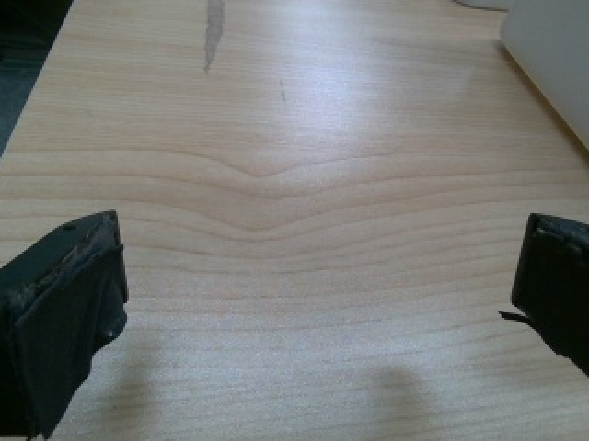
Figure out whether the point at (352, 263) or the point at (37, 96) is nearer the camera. point at (352, 263)
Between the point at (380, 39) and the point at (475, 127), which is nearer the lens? point at (475, 127)
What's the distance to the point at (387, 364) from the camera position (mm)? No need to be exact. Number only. 129
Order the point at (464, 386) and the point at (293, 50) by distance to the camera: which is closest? point at (464, 386)
